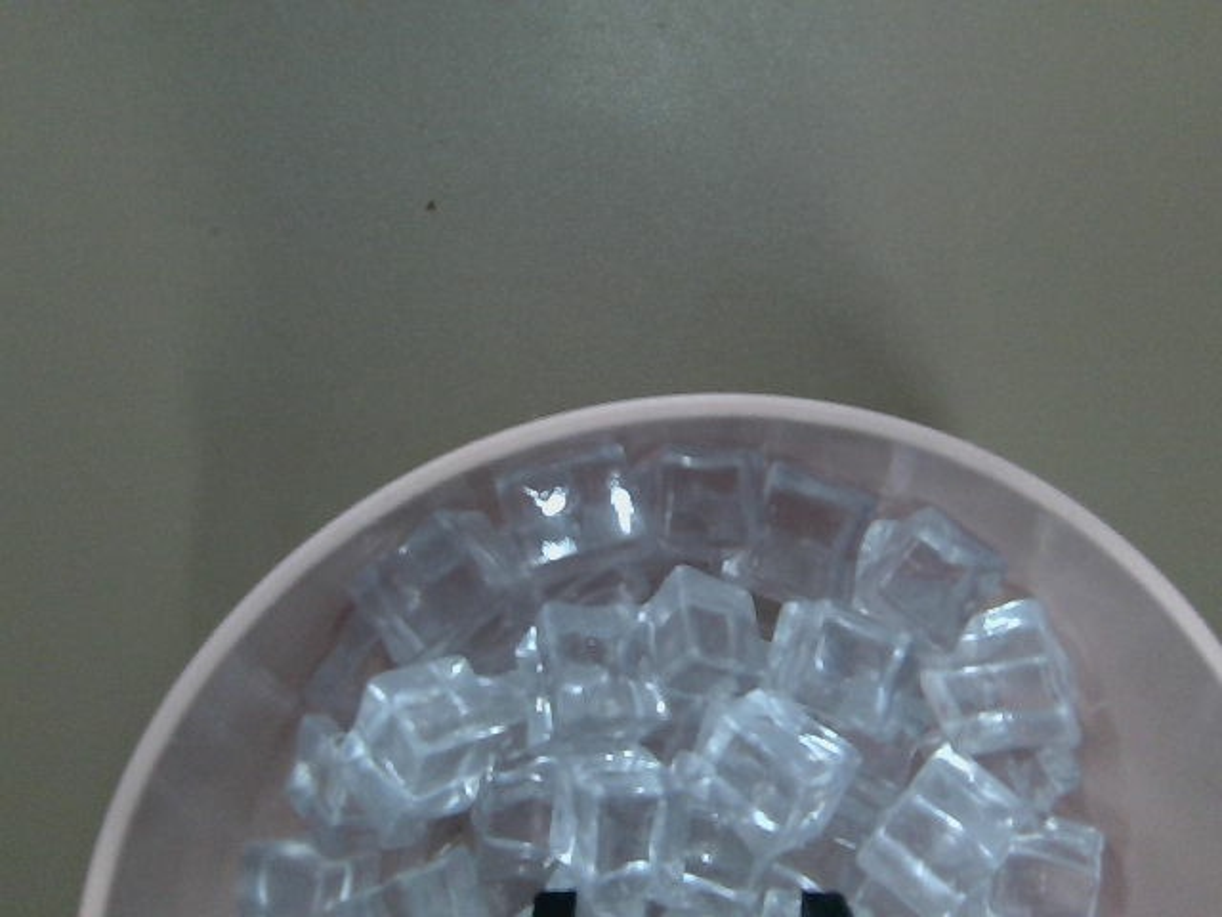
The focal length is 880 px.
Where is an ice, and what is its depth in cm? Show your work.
Location: (1003, 692)
Edge pixels: (938, 719), (1067, 661)
Apparent span = √((1067 − 938)² + (719 − 661)²) = 141 px
True span ≈ 2.6 cm
Depth = focal length × true span / apparent span = 880 × 2.6 / 141 = 16.2 cm
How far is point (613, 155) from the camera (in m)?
0.226
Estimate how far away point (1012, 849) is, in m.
0.177
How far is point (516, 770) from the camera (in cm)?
17.4
